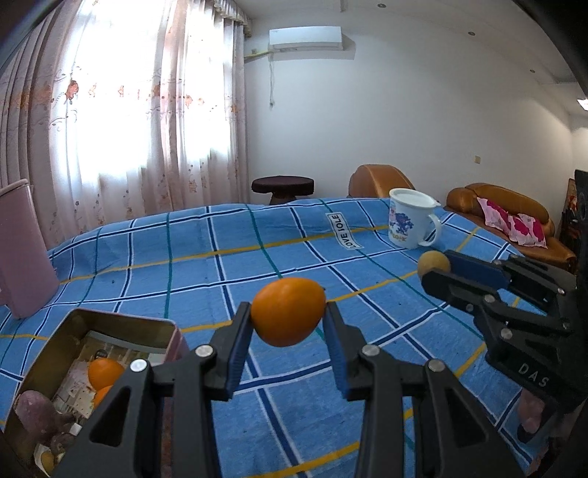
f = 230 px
Which way should the camera pan to bring the dull yellow-brown round fruit at (x=433, y=262) to the middle of the frame: right or left?

Right

To put the smooth round orange fruit at (x=289, y=311) on the opposite side of the dull yellow-brown round fruit at (x=433, y=262) in the camera's view, should it be moved right or left?

Right

